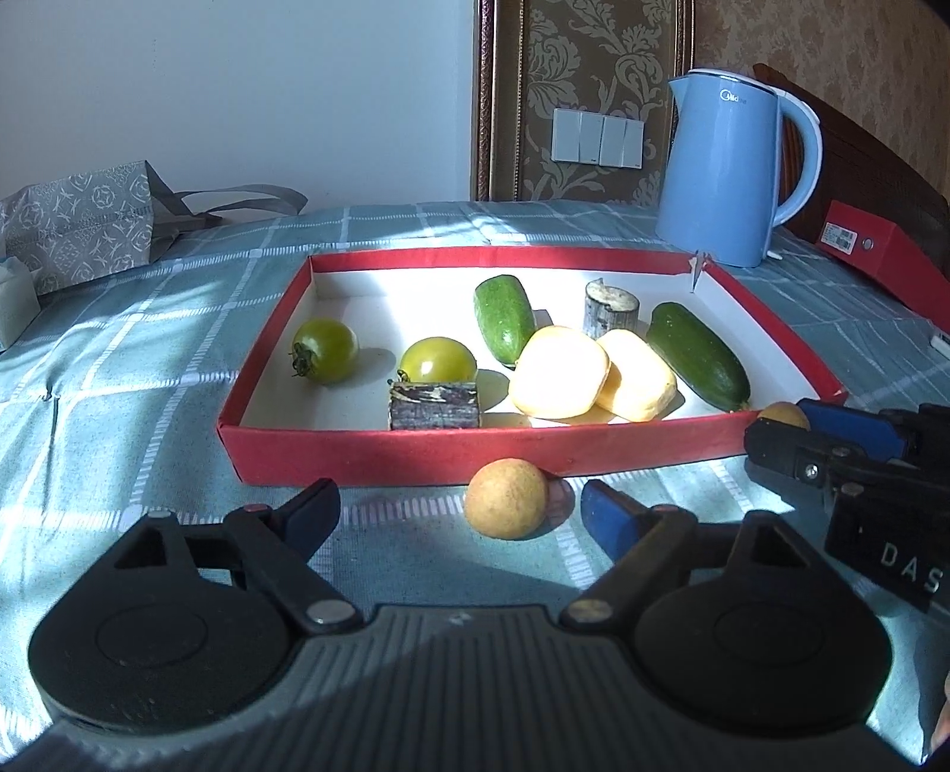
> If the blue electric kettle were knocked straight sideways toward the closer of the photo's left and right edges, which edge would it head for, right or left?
right
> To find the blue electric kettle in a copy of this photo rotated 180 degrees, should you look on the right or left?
left
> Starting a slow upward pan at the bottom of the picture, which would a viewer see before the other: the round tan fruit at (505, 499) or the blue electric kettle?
the round tan fruit
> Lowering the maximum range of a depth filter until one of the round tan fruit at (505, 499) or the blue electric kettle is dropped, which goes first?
the blue electric kettle
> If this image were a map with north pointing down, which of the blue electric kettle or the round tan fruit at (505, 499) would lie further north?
the round tan fruit
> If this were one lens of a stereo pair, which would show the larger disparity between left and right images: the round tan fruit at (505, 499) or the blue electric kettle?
the round tan fruit
